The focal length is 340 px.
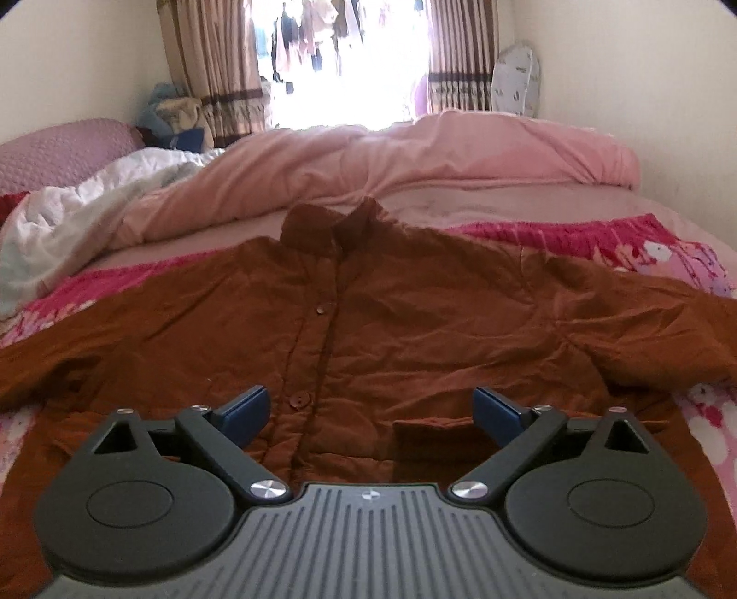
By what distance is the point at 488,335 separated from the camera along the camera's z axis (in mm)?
269

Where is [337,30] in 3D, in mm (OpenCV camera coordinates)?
(-258, -2216, 2071)

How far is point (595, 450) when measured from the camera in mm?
62

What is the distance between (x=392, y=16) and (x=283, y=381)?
9.579 feet

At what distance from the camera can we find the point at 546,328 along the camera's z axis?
0.260m

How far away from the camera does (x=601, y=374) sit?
0.688 feet

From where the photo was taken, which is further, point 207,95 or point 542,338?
point 207,95

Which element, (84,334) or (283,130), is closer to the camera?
(84,334)

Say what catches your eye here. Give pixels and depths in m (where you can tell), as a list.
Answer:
- pink duvet [460,152]: 0.695 m
- blown-out bright window [345,69]
- bed [506,202]: 0.594 m

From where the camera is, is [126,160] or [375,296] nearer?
[375,296]

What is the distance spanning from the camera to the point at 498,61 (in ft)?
6.201

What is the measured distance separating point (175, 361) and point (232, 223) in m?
0.472

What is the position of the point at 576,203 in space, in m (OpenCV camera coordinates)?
(0.408, -0.216, 0.581)

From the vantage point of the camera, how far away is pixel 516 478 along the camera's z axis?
0.206 ft

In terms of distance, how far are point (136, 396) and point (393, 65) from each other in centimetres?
284.9

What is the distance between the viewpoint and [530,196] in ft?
2.035

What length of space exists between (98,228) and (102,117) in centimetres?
142.2

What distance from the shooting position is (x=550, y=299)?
0.294 meters
